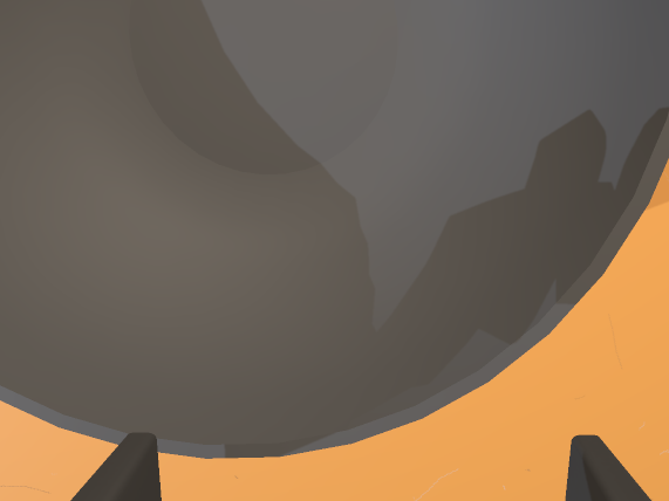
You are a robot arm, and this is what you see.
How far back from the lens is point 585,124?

Its depth is about 114 millimetres.

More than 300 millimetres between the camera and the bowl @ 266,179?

no

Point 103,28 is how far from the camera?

Estimated at 148 millimetres.

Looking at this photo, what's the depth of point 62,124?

I'd say 149 millimetres.

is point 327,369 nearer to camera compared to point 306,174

yes

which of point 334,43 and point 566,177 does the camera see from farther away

The more distant is point 334,43.

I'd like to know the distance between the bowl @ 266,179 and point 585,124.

It comes to 79 millimetres.

